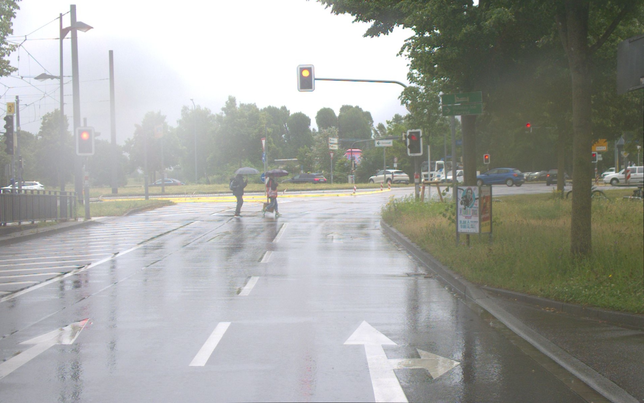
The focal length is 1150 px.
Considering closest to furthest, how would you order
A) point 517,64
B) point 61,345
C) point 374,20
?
1. point 61,345
2. point 517,64
3. point 374,20

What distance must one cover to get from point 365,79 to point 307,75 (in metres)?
2.21

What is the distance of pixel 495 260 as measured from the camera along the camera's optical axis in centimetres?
1713

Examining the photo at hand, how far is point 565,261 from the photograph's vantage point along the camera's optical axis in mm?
15074

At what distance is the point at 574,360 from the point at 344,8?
15.9 m

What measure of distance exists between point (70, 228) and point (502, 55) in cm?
1405

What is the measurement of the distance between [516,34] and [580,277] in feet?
33.9

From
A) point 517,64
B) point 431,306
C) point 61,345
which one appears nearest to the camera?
point 61,345

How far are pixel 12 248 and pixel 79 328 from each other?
44.7 feet

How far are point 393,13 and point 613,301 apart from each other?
1364cm

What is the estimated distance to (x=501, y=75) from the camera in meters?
23.5

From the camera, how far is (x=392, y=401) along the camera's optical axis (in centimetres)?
798

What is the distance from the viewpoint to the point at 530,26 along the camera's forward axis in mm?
24868

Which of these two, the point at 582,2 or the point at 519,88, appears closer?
the point at 582,2

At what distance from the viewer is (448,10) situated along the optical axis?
22.0 m

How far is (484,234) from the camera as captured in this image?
21353 millimetres

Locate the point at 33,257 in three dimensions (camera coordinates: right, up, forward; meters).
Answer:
(-5.46, -1.14, 21.87)

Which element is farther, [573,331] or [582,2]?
[582,2]

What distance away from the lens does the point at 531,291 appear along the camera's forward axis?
14.3 metres

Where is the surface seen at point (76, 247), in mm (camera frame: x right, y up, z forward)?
(-5280, -1081, 24904)

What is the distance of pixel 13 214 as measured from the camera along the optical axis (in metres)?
28.3

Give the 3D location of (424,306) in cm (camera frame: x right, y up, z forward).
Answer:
(390, -404, 4278)

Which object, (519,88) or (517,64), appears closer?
(517,64)
